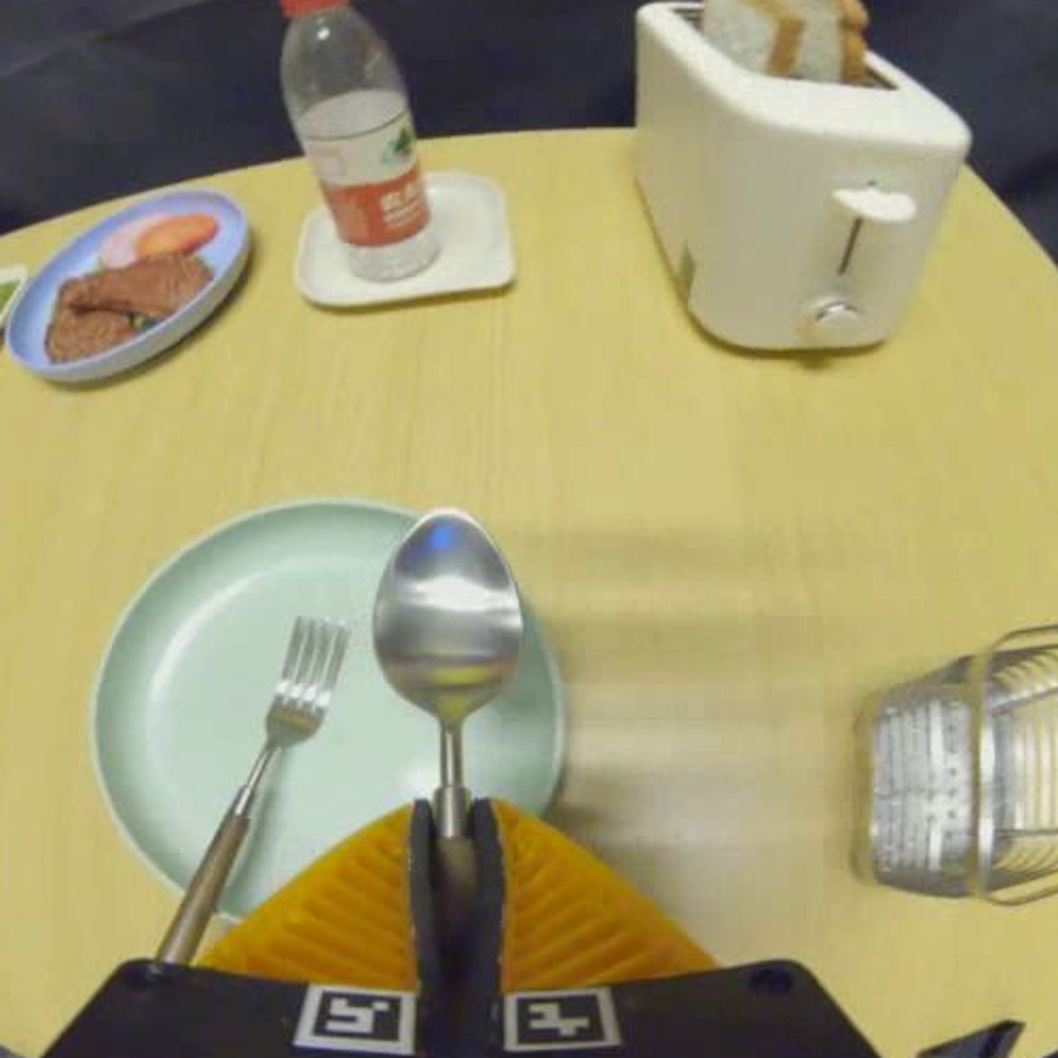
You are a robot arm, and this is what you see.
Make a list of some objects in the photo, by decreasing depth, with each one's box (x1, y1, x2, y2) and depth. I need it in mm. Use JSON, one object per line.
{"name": "white square plate", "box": [294, 171, 516, 309], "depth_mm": 440}
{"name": "blue plate", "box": [6, 188, 250, 383], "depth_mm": 433}
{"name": "brown meat steak", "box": [59, 256, 214, 317], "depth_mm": 405}
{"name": "brown meat steak", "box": [44, 305, 138, 364], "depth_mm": 401}
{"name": "silver fork", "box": [157, 618, 347, 963], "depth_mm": 284}
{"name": "light green plate", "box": [91, 501, 563, 916], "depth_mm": 281}
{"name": "white toaster", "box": [635, 2, 971, 351], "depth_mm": 249}

